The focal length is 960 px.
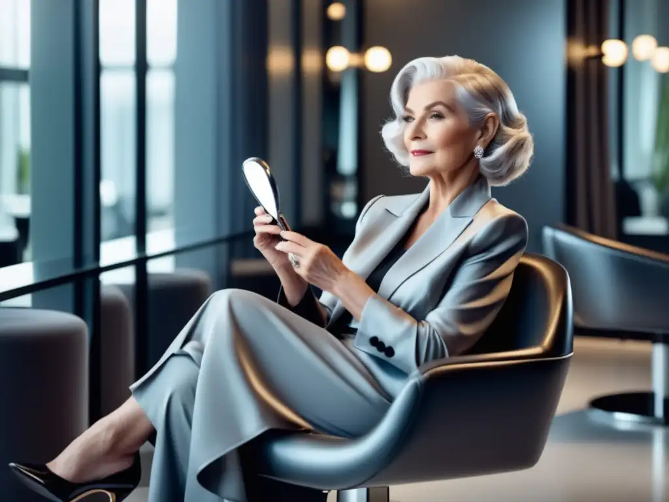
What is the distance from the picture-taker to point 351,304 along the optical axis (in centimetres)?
208

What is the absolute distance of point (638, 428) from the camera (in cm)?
425

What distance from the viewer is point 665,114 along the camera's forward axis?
6.62 m

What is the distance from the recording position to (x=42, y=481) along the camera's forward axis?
2.02 metres

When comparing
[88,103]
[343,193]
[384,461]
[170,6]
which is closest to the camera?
[384,461]

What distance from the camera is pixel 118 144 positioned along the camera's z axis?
3.37 m

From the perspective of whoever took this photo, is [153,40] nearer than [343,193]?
Yes

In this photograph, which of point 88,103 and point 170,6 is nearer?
point 88,103

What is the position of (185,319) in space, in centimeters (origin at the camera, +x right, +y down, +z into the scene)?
(-62, 28, 397)

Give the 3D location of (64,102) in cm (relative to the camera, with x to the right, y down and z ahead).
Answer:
(-85, -46, 302)

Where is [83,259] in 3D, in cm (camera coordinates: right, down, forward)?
(-82, 3, 313)

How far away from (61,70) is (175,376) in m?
1.38

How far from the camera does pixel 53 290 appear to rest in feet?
9.56

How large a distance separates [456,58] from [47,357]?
1.37 m

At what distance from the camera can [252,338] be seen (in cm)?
206

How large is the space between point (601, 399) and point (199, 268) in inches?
80.6

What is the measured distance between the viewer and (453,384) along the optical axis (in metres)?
1.91

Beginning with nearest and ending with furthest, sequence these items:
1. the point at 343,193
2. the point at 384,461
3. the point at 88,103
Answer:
the point at 384,461 → the point at 88,103 → the point at 343,193

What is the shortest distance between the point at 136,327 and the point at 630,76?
4.39m

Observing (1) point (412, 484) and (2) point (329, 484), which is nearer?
(2) point (329, 484)

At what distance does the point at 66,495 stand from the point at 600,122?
5.41m

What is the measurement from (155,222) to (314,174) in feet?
8.54

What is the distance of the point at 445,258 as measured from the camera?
2123 millimetres
